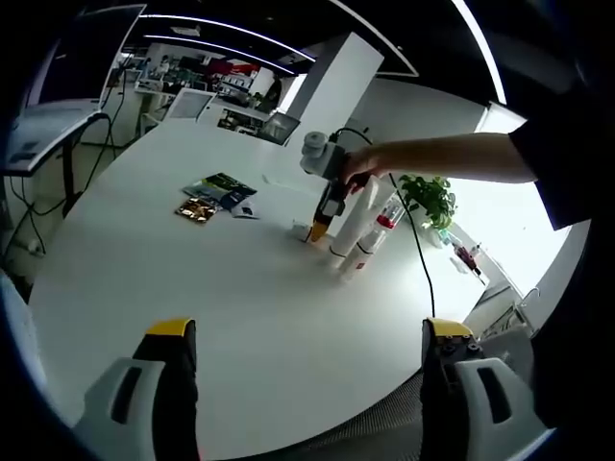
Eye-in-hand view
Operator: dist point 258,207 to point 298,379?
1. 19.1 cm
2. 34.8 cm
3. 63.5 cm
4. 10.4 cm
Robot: 2. 34.8 cm
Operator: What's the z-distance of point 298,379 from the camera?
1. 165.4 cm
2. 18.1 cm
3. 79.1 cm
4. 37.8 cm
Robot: 2. 18.1 cm
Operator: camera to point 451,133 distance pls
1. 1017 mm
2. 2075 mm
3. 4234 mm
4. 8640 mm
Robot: 2. 2075 mm
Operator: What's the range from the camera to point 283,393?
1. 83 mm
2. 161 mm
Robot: 2. 161 mm
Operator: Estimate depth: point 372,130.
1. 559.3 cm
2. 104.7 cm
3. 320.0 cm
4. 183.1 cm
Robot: 3. 320.0 cm
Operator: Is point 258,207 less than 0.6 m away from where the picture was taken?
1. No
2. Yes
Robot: 2. Yes
